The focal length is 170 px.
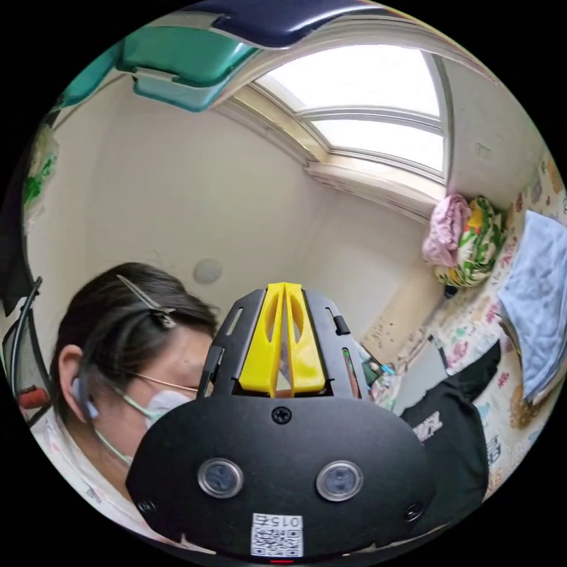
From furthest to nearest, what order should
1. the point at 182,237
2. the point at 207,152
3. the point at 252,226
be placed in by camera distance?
the point at 252,226
the point at 182,237
the point at 207,152

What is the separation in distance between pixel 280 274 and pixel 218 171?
2.218 meters

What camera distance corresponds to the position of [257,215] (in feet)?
7.613

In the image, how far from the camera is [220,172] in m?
1.662

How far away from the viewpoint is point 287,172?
6.960 feet

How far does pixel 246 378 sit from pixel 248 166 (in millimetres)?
2411

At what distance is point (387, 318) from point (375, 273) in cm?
72.8

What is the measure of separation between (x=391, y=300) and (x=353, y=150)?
2229 mm

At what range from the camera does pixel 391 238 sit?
7.224 ft

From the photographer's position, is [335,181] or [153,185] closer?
[153,185]

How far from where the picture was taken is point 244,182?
6.274 ft

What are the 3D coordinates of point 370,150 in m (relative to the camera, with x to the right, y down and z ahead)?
(1.118, -1.749, 1.472)

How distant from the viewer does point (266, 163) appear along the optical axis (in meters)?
1.882

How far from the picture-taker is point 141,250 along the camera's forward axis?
5.314ft

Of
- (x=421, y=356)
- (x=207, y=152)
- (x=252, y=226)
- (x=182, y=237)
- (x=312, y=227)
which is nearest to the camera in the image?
(x=421, y=356)

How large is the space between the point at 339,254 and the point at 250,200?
176.3cm

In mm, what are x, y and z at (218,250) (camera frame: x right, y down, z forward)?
(-922, -586, 2311)

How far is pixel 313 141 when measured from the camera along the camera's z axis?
5.735 feet

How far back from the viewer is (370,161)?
1.588 meters

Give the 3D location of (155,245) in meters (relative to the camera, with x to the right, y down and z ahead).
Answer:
(-1.580, -0.561, 1.710)

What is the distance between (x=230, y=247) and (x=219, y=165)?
1177 millimetres

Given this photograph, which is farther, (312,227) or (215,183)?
(312,227)
